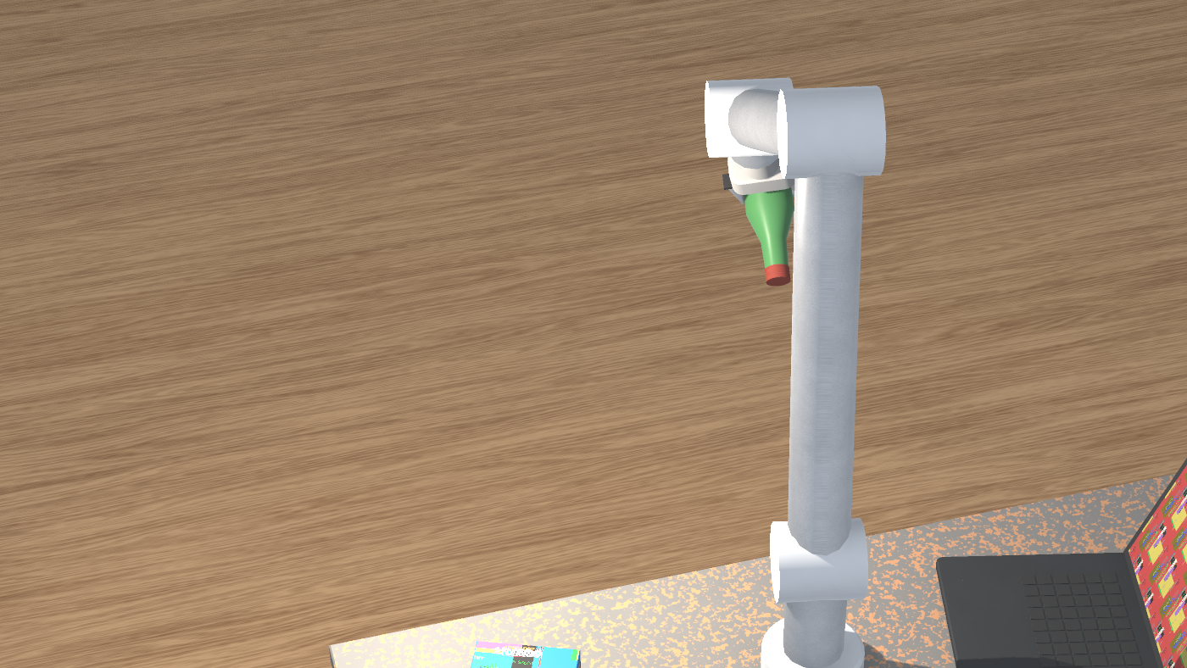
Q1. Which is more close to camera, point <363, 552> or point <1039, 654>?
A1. Point <1039, 654>

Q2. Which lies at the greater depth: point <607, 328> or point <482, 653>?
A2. Point <607, 328>

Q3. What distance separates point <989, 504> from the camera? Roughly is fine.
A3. Approx. 4.0 m

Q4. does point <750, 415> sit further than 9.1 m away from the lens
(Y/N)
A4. N

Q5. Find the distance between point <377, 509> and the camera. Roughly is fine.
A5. Approx. 4.0 m

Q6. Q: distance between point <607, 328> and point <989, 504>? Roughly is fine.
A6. Approx. 0.8 m

